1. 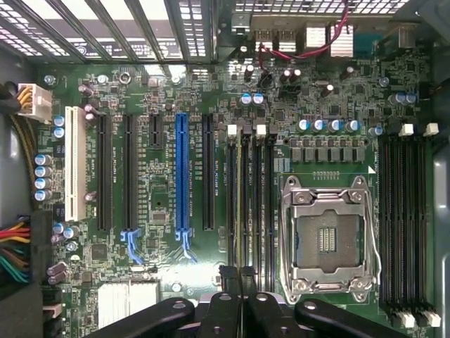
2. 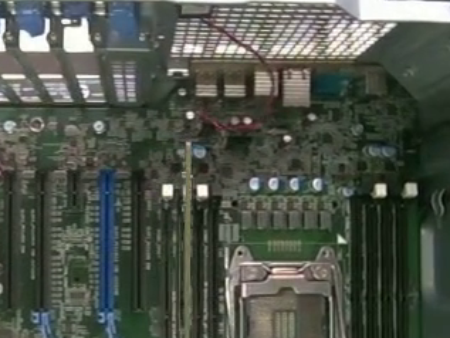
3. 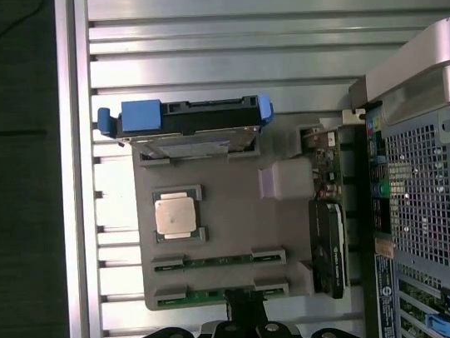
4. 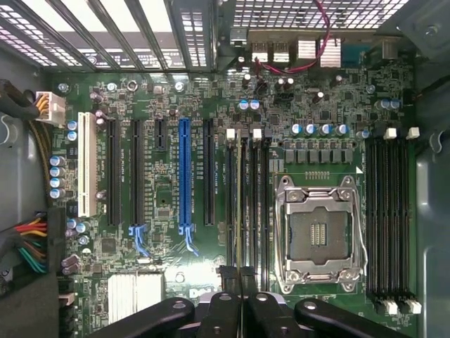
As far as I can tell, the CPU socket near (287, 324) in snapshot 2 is 14.2 inches from the camera.
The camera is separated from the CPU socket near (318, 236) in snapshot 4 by 9.5 inches.
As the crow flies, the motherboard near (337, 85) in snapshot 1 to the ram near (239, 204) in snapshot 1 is 5.0 inches.
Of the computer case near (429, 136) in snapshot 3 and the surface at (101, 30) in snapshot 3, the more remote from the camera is the surface at (101, 30) in snapshot 3.
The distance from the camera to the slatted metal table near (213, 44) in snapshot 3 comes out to 15.4 inches.
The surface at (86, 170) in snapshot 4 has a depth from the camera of 8.8 inches.
